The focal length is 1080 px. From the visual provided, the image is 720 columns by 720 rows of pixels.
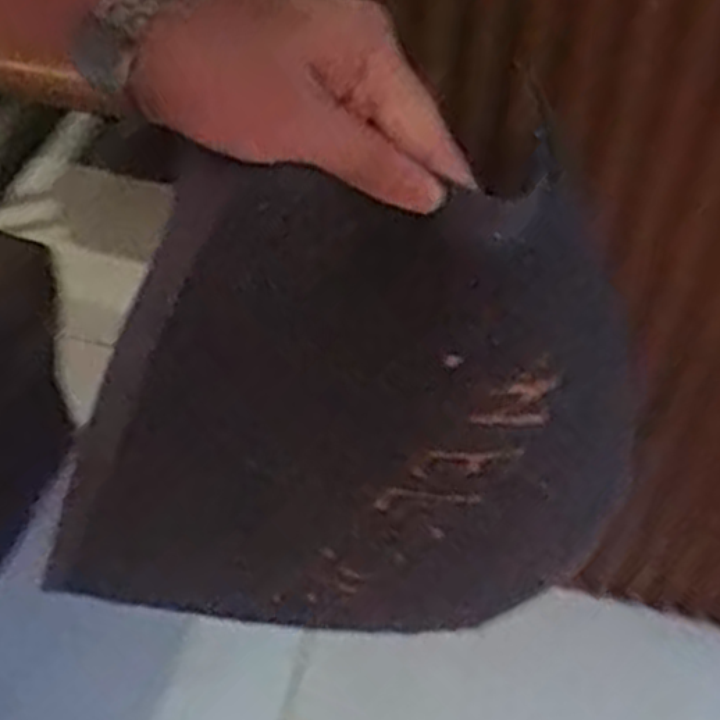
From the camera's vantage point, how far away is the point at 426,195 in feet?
1.248

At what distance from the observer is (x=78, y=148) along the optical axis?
1759 millimetres

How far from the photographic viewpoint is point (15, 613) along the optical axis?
4.093ft

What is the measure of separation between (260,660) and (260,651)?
14mm

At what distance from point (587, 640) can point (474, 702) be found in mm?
162

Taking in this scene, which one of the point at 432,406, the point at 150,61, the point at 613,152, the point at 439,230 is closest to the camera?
the point at 150,61

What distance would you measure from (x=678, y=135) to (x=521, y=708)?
26.66 inches

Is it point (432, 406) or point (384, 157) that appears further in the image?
point (432, 406)

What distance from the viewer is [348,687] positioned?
1227 mm

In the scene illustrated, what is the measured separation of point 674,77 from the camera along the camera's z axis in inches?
34.84

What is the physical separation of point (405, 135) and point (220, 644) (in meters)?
1.000

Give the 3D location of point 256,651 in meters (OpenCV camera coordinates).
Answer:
(-0.121, 0.339, 1.262)

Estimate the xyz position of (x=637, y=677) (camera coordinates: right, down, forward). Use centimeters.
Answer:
(32.2, 36.9, 126.1)

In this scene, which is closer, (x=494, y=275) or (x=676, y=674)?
(x=494, y=275)

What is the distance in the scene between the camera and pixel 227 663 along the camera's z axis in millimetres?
1252

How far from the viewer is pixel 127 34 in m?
0.353

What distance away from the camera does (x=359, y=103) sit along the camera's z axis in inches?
14.65

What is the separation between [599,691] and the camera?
1.251m

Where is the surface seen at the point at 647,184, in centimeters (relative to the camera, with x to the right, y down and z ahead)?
(25.5, -15.6, 96.3)

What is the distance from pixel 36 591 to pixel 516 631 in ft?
1.854

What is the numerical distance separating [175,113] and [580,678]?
41.68 inches

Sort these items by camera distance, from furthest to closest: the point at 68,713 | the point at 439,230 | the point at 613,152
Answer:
the point at 68,713, the point at 613,152, the point at 439,230

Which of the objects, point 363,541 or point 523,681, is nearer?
point 363,541
